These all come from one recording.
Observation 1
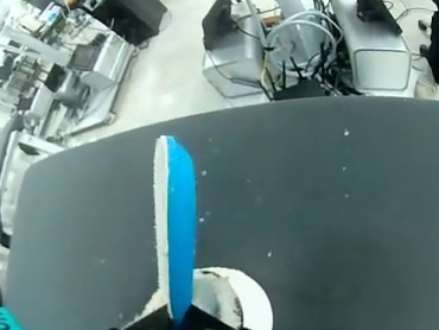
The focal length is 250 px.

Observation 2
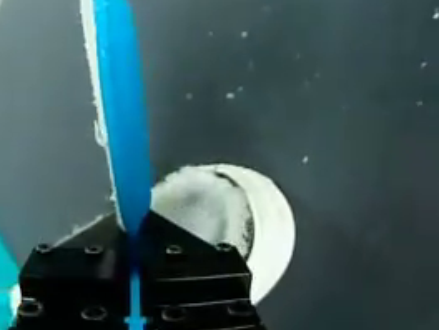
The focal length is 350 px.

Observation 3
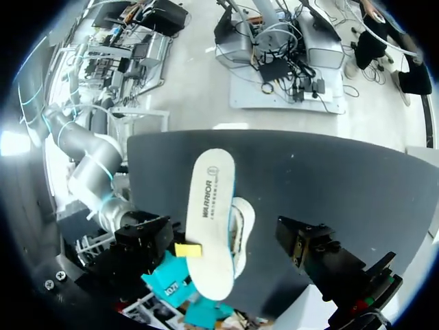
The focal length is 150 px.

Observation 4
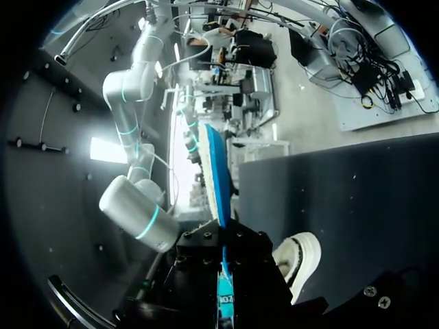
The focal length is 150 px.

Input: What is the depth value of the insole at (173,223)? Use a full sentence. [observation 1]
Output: The camera sees the insole at (173,223) at a depth of 3.3 inches.
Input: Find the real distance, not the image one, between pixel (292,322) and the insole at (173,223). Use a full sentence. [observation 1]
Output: As the crow flies, pixel (292,322) to the insole at (173,223) is 4.9 inches.
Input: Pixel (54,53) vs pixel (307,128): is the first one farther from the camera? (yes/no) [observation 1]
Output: Yes.
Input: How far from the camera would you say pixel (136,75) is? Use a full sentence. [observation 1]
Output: The distance from the camera to pixel (136,75) is 70.9 inches.
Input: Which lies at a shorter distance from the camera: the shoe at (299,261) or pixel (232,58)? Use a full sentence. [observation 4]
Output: Checking the shoe at (299,261) against pixel (232,58), the one with less depth is the shoe at (299,261).
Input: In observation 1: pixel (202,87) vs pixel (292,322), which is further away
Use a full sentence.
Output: Of pixel (202,87) and pixel (292,322), the camera is farther from pixel (202,87).
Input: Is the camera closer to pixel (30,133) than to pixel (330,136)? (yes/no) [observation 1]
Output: No.
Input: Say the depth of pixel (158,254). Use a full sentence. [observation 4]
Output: The camera depth at pixel (158,254) is 146.5 inches.
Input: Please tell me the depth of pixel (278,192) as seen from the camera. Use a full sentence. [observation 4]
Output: The distance from the camera to pixel (278,192) comes out to 14.1 inches.
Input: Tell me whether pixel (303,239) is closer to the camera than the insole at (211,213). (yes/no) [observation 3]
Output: Yes.
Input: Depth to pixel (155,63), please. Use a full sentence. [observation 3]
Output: Pixel (155,63) lies at roughly 50.3 inches from the camera.
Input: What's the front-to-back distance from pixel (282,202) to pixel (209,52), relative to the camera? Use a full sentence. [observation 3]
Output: The range offset of pixel (209,52) beyond pixel (282,202) is 31.0 inches.
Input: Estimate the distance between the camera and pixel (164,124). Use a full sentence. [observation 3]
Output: From the lens, pixel (164,124) is about 56.3 inches away.
